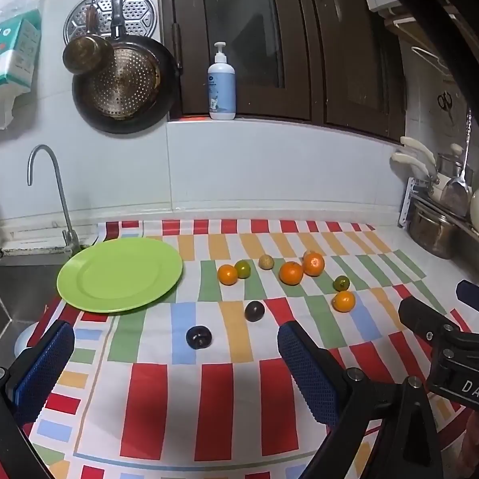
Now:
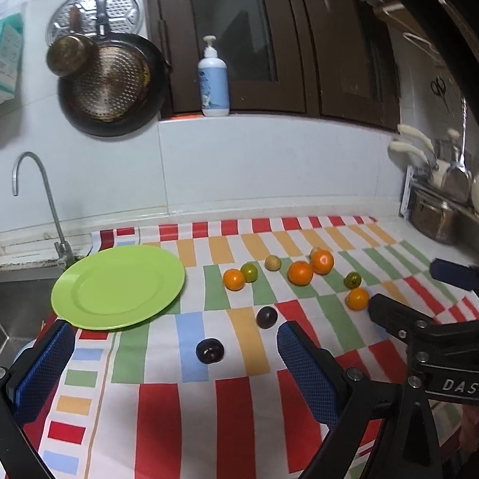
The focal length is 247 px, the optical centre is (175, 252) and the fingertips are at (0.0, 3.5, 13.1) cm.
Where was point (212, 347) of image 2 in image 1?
[200, 334]
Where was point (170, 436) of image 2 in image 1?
[156, 412]
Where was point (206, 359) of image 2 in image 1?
[195, 344]
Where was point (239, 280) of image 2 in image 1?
[232, 276]
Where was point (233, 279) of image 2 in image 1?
[226, 274]
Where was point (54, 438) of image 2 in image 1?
[51, 408]
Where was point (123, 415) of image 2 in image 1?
[115, 390]
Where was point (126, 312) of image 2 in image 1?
[125, 298]
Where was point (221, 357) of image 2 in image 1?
[208, 344]
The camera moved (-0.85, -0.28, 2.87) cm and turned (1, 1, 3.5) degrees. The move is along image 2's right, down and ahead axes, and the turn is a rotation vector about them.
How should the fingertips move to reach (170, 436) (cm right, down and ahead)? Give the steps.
Same point in image 1: (156, 412)
Lens distortion: too large to triangulate
Estimated depth ≈ 18.1 cm
Right of the camera ≈ -0.5 cm
Down from the camera ≈ 17.0 cm
From the fingertips = (right, down, depth) − fingertips = (-0.5, 17.0, 18.1) − (0.0, 3.5, 13.1) = (-0.5, 13.5, 5.0) cm
Between the fingers? no
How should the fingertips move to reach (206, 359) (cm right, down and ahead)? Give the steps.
Same point in image 1: (195, 344)
Lens distortion: too large to triangulate
Estimated depth ≈ 24.5 cm
Right of the camera ≈ 3.3 cm
Down from the camera ≈ 11.4 cm
From the fingertips = (right, down, depth) − fingertips = (3.3, 11.4, 24.5) − (0.0, 3.5, 13.1) = (3.3, 7.9, 11.4) cm
Between the fingers? no
